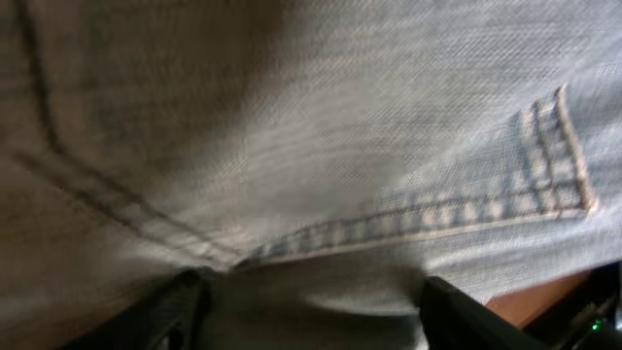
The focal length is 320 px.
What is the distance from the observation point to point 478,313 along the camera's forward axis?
0.224 feet

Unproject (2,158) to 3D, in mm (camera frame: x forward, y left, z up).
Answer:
(66, 66, 4)

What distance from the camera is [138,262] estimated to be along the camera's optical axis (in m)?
0.087

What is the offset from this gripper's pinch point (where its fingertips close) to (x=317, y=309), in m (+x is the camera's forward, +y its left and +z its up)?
(0.011, -0.002, -0.012)

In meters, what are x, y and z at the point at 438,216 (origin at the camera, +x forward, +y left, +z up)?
(0.110, -0.044, -0.014)

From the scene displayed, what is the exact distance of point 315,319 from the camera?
10.6 centimetres

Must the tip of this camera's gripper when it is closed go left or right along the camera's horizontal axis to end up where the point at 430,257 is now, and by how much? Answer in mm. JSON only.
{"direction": "right", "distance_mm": 43}

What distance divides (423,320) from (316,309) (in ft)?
0.113

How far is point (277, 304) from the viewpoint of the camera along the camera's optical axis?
0.340 ft

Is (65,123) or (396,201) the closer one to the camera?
(65,123)

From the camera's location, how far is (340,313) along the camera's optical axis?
107 mm

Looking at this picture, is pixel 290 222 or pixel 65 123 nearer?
pixel 65 123

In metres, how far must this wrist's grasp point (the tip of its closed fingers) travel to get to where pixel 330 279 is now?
0.013

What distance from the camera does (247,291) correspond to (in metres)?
0.101

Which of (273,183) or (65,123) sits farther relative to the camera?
(273,183)

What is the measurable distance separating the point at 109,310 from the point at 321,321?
0.212 feet

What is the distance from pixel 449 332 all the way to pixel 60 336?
107 mm

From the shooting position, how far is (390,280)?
110mm

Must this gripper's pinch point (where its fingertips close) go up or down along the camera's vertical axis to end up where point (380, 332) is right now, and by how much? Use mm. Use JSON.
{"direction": "down", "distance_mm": 20}

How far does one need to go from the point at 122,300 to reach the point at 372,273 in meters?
0.079

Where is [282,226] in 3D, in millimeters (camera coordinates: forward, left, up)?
(99, 10, -16)

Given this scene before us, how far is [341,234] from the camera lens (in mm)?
104

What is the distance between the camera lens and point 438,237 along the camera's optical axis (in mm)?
112

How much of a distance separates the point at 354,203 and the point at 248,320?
51 millimetres

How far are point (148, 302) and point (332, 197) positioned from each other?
5.7 cm
